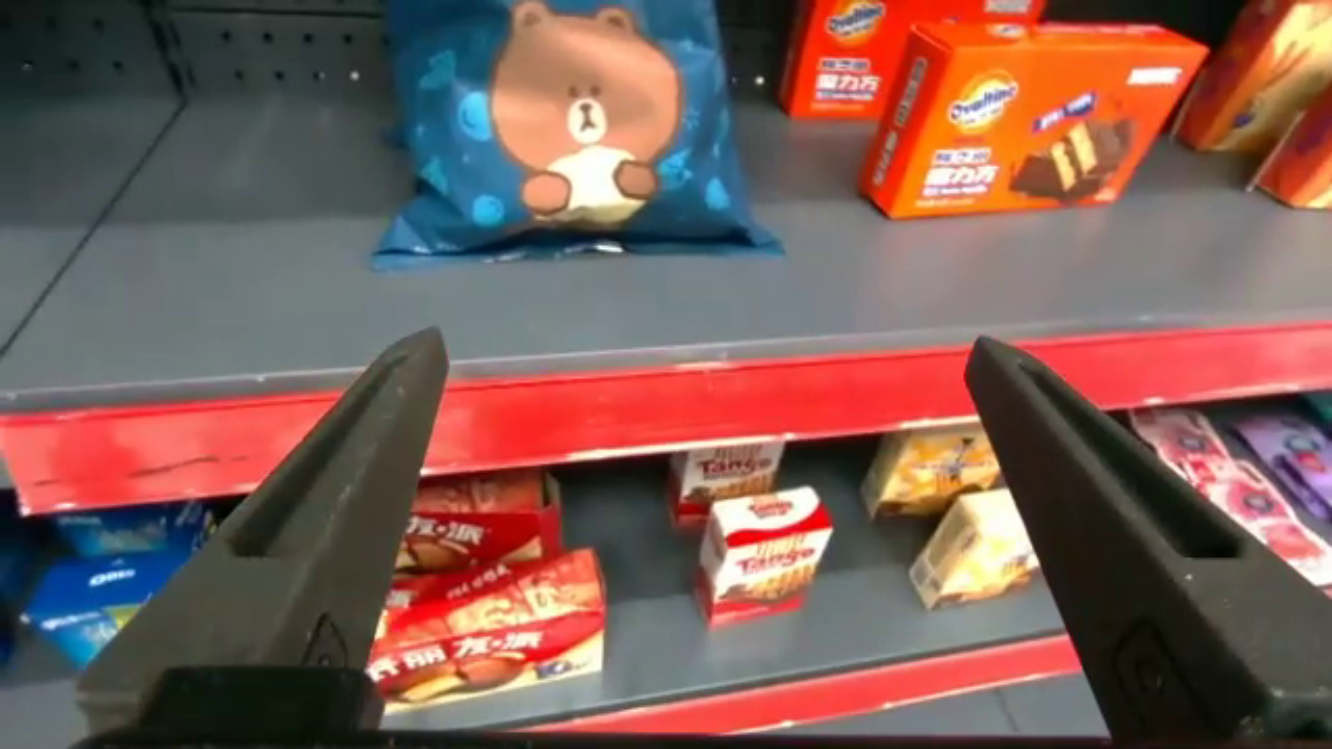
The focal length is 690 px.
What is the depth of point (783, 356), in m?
0.340
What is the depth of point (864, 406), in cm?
35.9
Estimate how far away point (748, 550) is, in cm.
59.3
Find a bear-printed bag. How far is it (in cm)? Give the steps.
Location: (567, 100)
Endpoints: (404, 134), (731, 134)
Size in pixels = 731 - 404 = 327 px
True size ~ 16.1 cm
Depth = focal length * true size / size in pixels = 690 * 16.1 / 327 = 34.0 cm
